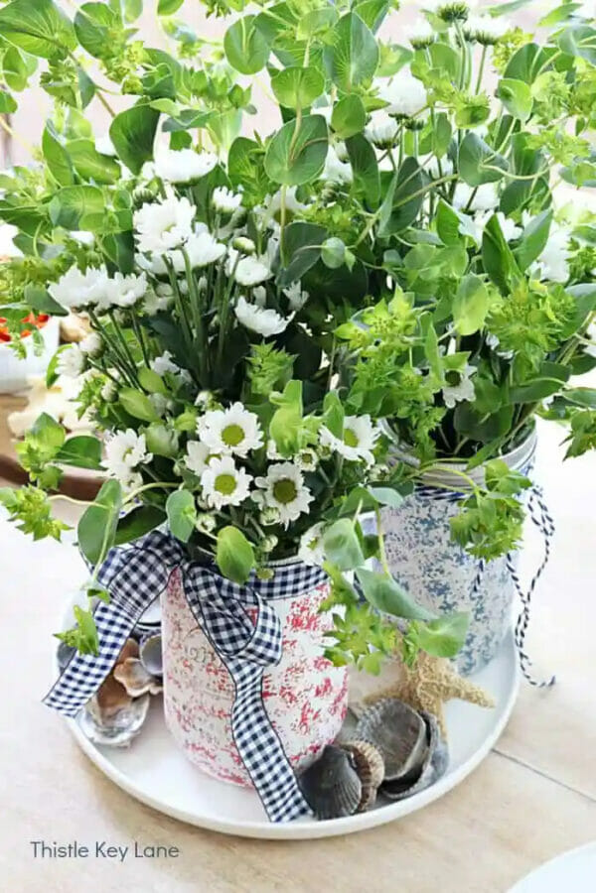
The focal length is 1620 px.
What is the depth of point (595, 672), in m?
1.180
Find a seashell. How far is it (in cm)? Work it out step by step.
Location: (424, 768)
Endpoints: (397, 800), (440, 735)
Size in the image = √((440 − 397)² + (800 − 735)²) = 78 px
True size ≈ 5.1 cm
Depth = focal length × true size ÷ size in the image = 1620 × 5.1 ÷ 78 = 105.9 cm
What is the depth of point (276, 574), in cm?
97.4
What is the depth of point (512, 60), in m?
0.929
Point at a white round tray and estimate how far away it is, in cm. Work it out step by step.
Location: (244, 808)
Endpoints: (117, 784), (503, 728)
Size in the image = √((503 − 117)² + (784 − 728)²) = 390 px
True size ≈ 25.7 cm
Depth = focal length × true size ÷ size in the image = 1620 × 25.7 ÷ 390 = 106.8 cm
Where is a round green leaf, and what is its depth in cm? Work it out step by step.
Location: (298, 151)
Endpoints: (276, 182), (322, 116)
Size in the image = √((322 − 276)² + (182 − 116)²) = 80 px
True size ≈ 4.2 cm
Depth = focal length × true size ÷ size in the image = 1620 × 4.2 ÷ 80 = 85.0 cm
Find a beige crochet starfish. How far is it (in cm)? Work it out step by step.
Location: (432, 688)
Endpoints: (367, 696), (493, 698)
Size in the image = √((493 − 367)² + (698 − 696)²) = 126 px
True size ≈ 8.5 cm
Depth = focal length × true size ÷ size in the image = 1620 × 8.5 ÷ 126 = 109.3 cm
